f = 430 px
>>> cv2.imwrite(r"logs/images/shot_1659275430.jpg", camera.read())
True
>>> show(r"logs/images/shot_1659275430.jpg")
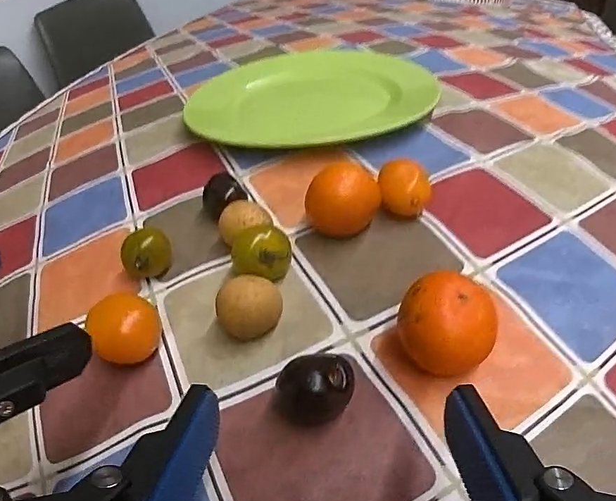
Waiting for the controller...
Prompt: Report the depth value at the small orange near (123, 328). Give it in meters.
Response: The depth at the small orange near (123, 328) is 0.168 m.

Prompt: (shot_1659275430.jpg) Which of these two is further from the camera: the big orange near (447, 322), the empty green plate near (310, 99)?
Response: Checking the big orange near (447, 322) against the empty green plate near (310, 99), the farther from the camera turns out to be the empty green plate.

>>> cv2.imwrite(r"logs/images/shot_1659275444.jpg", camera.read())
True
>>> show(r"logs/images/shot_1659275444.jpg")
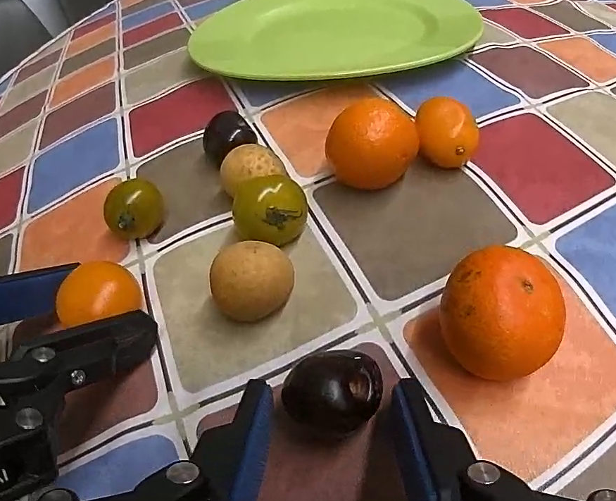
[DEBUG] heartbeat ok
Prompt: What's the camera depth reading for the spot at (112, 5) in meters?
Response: The estimated depth of the spot at (112, 5) from the camera is 0.556 m.

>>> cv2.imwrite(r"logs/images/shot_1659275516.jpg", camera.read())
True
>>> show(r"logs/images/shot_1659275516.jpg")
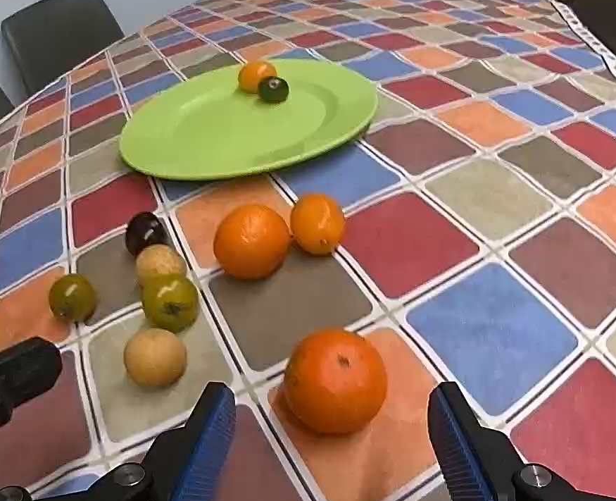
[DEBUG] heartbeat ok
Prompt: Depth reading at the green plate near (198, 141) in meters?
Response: From the viewpoint of this photo, the green plate near (198, 141) is 0.342 m away.

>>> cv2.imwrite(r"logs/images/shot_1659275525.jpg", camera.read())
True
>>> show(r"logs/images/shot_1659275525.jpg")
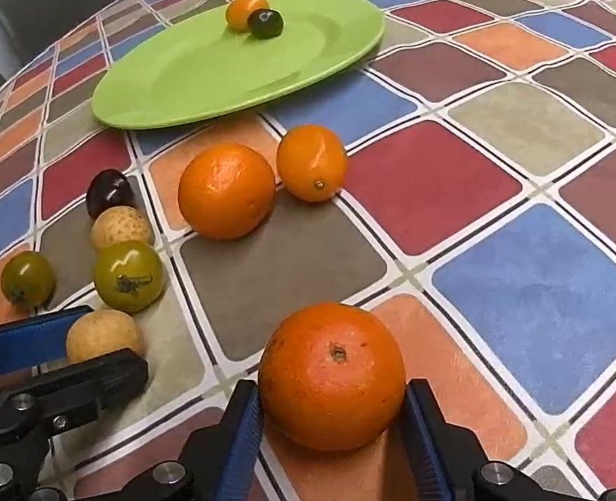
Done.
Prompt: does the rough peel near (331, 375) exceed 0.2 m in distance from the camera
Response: No.

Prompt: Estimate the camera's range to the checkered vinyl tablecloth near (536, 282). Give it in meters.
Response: From where the picture was taken, the checkered vinyl tablecloth near (536, 282) is about 0.141 m away.

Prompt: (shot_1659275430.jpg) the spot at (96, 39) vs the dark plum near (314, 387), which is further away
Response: Depth comparison of the spot at (96, 39) and the dark plum near (314, 387): the farther is the spot at (96, 39).

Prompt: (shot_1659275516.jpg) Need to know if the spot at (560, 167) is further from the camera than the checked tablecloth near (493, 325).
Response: Yes.

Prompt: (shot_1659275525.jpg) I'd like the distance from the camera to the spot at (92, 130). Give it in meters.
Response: From the lens, the spot at (92, 130) is about 0.286 m away.

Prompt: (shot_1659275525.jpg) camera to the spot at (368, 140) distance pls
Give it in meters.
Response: The spot at (368, 140) lies at roughly 0.209 m from the camera.

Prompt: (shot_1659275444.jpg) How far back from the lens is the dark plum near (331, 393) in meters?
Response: The picture puts the dark plum near (331, 393) at a depth of 0.108 m.

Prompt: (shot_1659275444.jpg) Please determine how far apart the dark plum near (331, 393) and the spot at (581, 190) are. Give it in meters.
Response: The Euclidean distance from the dark plum near (331, 393) to the spot at (581, 190) measures 0.153 m.

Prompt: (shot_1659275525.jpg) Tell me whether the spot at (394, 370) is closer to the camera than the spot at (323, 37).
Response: Yes.

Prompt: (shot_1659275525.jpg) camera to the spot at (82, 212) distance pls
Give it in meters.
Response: The camera is separated from the spot at (82, 212) by 0.220 m.

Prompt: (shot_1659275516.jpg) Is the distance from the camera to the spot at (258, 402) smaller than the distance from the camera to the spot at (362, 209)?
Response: Yes.

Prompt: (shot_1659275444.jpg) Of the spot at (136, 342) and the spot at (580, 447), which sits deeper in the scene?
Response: Of the spot at (136, 342) and the spot at (580, 447), the more distant from the viewpoint is the spot at (136, 342).

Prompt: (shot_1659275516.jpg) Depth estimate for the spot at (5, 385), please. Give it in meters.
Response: By my estimate, the spot at (5, 385) is 0.095 m from the camera.

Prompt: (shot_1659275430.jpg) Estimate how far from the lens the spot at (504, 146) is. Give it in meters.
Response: The camera is separated from the spot at (504, 146) by 0.293 m.

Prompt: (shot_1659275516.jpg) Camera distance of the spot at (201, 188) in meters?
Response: The range from the camera to the spot at (201, 188) is 0.297 m.

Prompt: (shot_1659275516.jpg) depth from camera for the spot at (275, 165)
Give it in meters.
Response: The camera's distance to the spot at (275, 165) comes out to 0.274 m.

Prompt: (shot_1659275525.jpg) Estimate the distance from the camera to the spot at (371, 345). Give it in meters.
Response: The depth at the spot at (371, 345) is 0.107 m.

